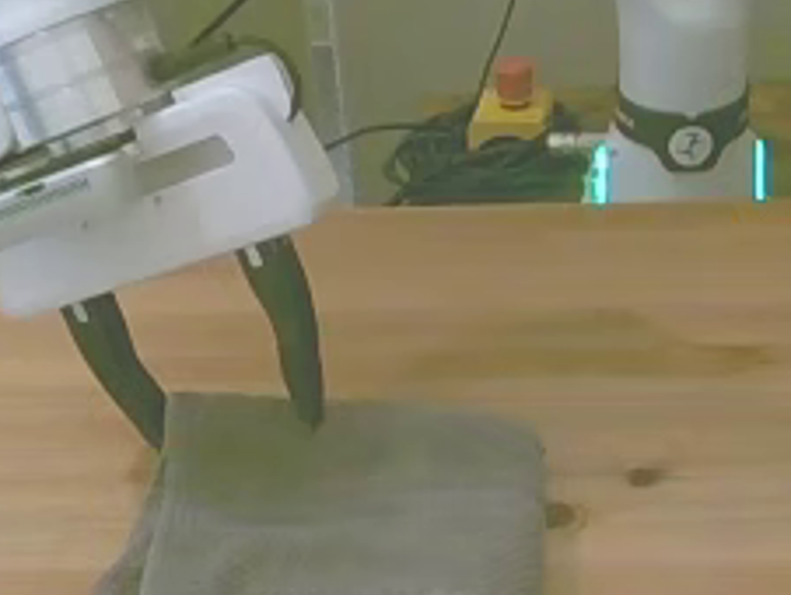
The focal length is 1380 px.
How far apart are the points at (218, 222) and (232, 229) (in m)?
0.008
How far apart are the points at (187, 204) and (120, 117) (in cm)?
5.1
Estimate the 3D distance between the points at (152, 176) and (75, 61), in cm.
6.5
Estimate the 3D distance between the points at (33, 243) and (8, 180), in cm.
3.7
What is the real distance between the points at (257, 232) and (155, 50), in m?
0.099
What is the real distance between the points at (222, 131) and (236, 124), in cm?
0.8
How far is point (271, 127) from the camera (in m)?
0.629
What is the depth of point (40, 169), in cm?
67.0
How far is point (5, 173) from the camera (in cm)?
66.6
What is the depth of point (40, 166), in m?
0.670
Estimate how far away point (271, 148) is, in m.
0.631
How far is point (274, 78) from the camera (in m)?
0.634
